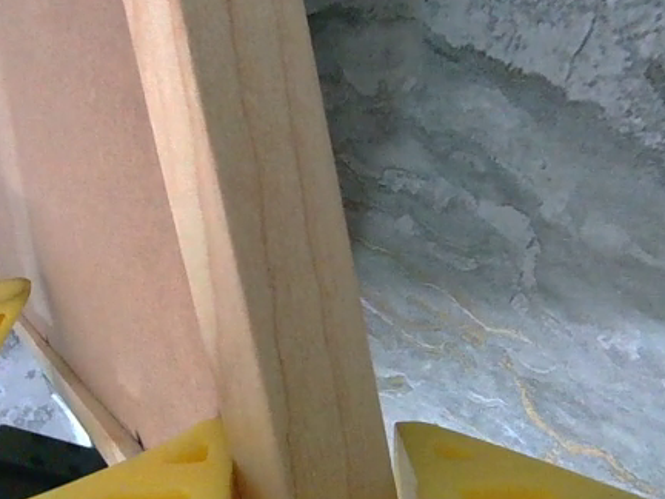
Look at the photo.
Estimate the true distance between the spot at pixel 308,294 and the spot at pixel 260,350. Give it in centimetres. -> Approximately 0.9 centimetres.
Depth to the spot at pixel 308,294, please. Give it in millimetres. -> Approximately 71 millimetres.
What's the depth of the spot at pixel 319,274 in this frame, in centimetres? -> Approximately 7.2 centimetres.
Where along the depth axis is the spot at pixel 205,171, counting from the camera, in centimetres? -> Approximately 6.5 centimetres.
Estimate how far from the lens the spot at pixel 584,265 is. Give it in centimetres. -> Approximately 10.9 centimetres.
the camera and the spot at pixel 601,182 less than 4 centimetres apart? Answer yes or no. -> No.
